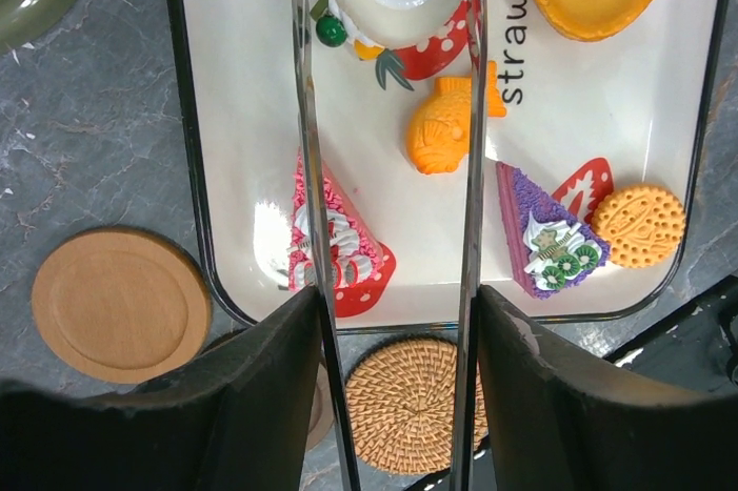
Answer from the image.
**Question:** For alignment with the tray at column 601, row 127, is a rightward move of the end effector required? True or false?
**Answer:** true

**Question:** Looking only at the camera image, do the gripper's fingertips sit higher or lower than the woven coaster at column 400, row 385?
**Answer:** higher

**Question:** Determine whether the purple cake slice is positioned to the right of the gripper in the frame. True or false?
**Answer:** true

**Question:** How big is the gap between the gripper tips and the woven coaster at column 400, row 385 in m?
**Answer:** roughly 0.144 m

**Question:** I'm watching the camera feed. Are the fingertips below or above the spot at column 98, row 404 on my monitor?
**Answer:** above

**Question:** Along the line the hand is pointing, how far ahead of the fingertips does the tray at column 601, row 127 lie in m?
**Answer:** roughly 0.124 m

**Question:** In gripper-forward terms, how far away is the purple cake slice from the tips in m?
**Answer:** roughly 0.057 m

